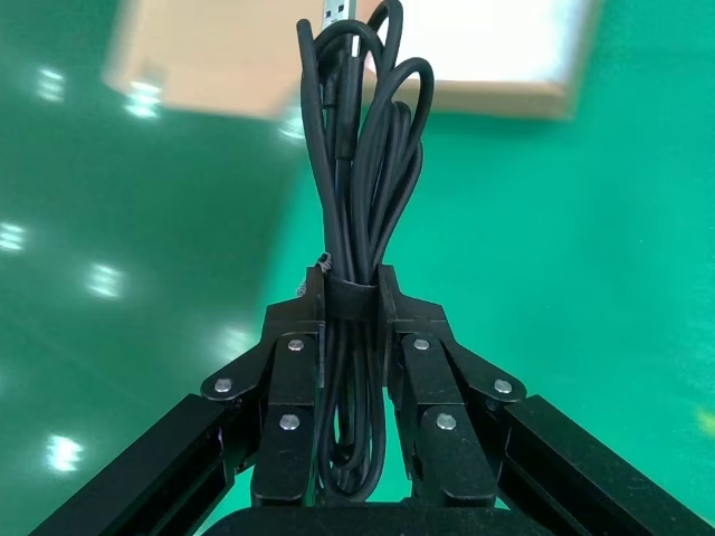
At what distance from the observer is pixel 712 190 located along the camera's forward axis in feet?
1.035

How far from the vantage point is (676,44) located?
1.070 ft

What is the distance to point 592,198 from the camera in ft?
1.133

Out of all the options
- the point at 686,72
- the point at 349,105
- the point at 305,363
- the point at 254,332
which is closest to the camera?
the point at 305,363

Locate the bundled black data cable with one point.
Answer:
[358,213]

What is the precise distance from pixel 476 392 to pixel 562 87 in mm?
307

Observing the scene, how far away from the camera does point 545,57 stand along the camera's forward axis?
1.156 feet

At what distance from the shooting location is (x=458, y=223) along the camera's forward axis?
386mm

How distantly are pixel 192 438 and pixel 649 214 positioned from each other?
33.4 centimetres

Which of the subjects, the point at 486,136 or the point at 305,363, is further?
the point at 486,136

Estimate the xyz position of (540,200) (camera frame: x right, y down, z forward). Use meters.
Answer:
(0.131, -0.049, 0.360)

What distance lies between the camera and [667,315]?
324mm

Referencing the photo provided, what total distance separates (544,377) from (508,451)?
0.899 ft

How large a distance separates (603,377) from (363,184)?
0.268m

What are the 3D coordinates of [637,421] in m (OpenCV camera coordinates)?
(0.183, 0.101, 0.329)

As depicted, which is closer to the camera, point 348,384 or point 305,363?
point 305,363

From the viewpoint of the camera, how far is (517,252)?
0.366 meters

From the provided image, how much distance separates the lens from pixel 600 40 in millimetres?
345
